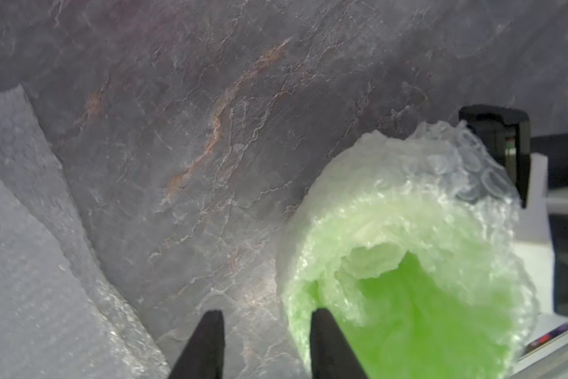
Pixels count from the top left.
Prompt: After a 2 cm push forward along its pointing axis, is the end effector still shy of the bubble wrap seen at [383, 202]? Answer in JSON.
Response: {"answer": true}

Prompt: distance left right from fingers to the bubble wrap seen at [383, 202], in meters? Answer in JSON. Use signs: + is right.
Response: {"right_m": 0.046}

